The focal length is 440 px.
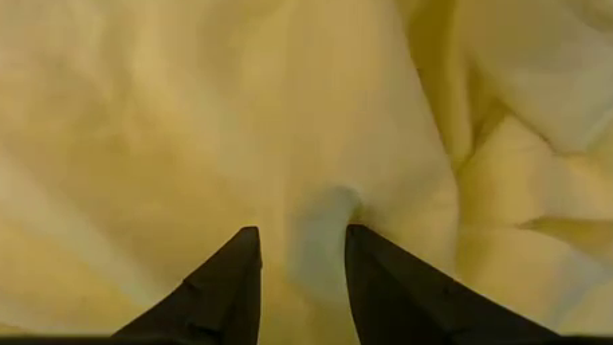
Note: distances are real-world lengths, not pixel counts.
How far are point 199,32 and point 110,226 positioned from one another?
67mm

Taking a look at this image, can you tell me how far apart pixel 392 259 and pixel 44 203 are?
0.361ft

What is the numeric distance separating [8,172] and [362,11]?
0.121m

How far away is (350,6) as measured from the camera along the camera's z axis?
0.410 feet

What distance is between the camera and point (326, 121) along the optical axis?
0.401 ft

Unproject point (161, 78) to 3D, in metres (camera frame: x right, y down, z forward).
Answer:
(-0.046, -0.030, 0.134)

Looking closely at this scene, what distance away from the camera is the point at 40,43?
5.45 inches

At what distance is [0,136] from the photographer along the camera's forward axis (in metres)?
0.134

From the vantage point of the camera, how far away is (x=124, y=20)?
0.453ft

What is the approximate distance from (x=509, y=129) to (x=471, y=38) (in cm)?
3.1

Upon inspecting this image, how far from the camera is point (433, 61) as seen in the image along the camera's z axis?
0.146m

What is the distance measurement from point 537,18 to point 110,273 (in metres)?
0.150

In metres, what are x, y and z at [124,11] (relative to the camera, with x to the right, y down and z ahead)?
(-0.060, -0.053, 0.138)

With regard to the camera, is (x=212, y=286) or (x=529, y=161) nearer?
(x=212, y=286)

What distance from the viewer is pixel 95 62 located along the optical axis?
0.453ft

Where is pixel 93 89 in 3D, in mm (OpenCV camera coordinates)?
(-71, -28, 138)

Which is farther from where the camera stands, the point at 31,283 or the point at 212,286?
the point at 31,283

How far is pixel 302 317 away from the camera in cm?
12.4

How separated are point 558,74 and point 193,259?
12.2 cm

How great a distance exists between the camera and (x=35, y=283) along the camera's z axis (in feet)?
0.430

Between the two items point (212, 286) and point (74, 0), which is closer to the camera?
point (212, 286)
